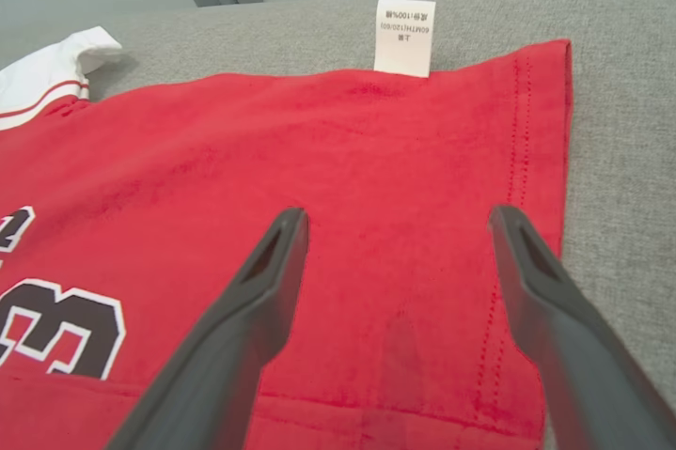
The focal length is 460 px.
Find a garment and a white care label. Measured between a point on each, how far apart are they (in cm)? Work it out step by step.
Garment: at (97, 207), depth ≈ 20.1 cm
White care label: at (402, 14), depth ≈ 18.9 cm
Difference across the image ≈ 15.5 cm
Depth difference = 20.1 − 18.9 = 1.2 cm
Distance = √(difference across the image² + depth difference²) = √(15.5² + 1.2²) = 15.5 cm
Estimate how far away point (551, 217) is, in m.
0.143
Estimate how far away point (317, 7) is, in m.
0.277
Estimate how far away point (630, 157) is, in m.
0.150
